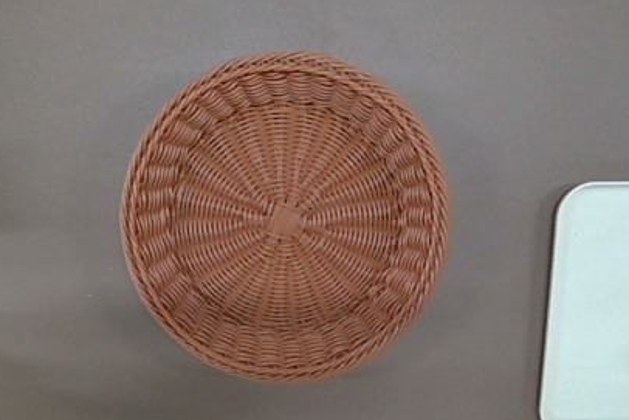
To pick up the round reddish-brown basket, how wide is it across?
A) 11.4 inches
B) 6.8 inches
A
